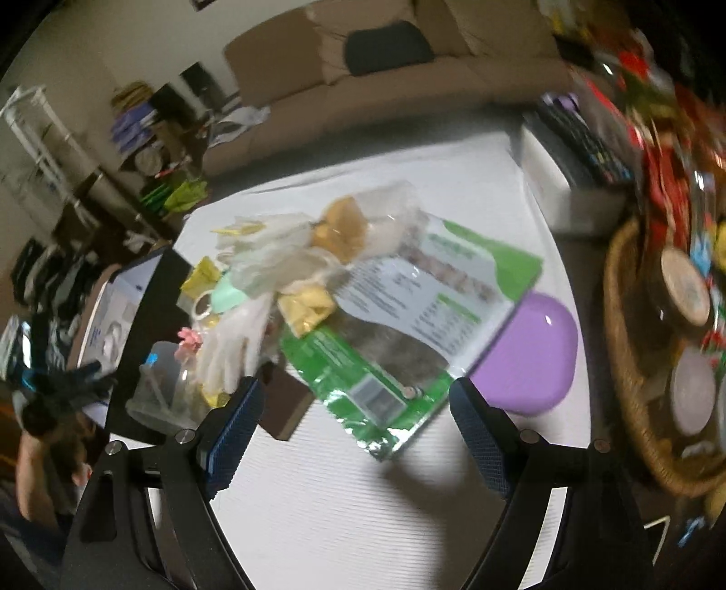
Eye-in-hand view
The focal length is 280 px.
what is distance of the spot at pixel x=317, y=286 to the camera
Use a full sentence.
The spot at pixel x=317, y=286 has a depth from the camera of 32.1 centimetres.
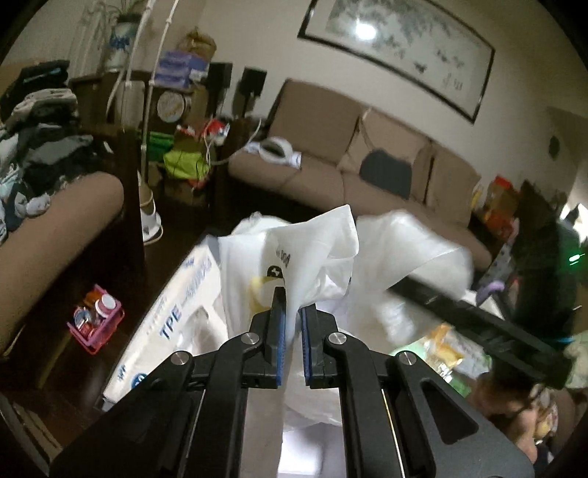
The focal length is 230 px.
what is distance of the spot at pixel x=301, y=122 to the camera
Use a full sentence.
The spot at pixel x=301, y=122 has a depth from the camera of 145.8 centimetres.
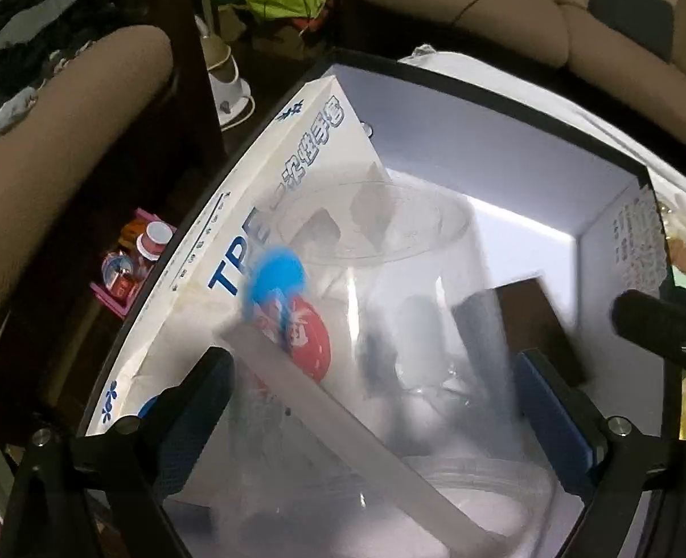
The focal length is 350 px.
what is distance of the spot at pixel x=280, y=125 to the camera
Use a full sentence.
The spot at pixel x=280, y=125 has a depth from the camera of 19.4 centimetres.
